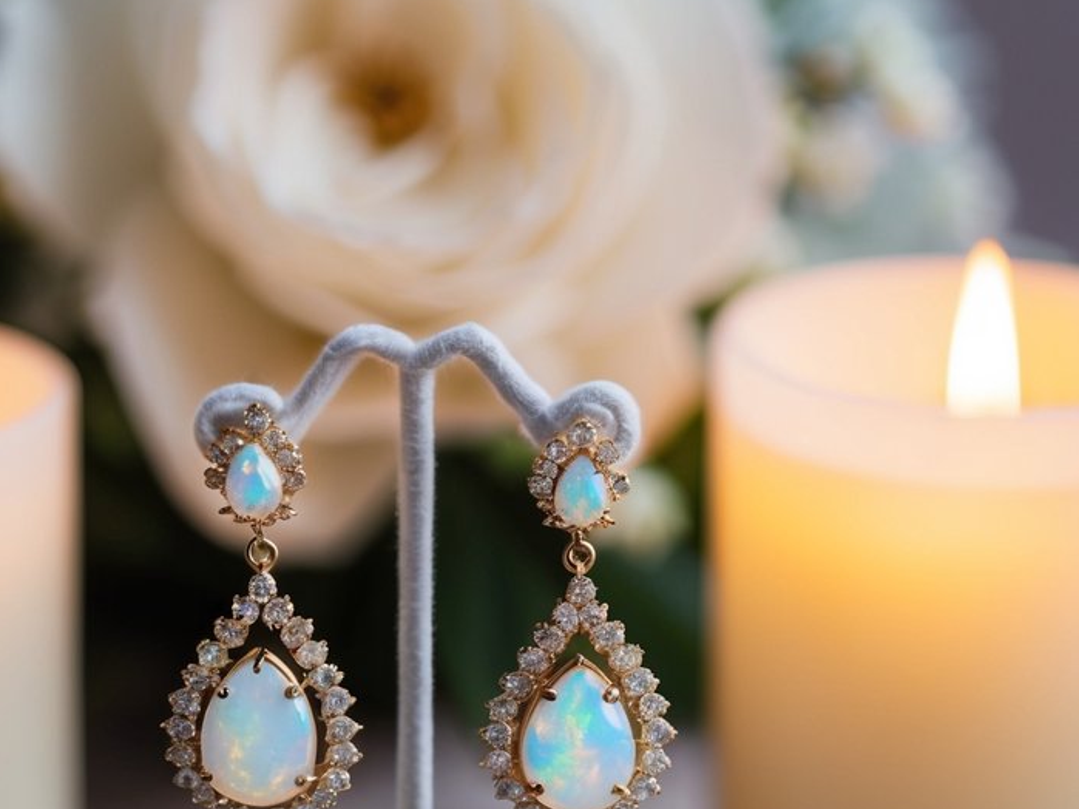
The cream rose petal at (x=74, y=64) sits 47.2 cm from the camera.
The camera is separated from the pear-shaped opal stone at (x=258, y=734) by 34.4 cm.
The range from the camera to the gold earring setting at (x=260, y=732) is 34.4 cm.
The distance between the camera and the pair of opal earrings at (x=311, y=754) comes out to 34.6 cm.
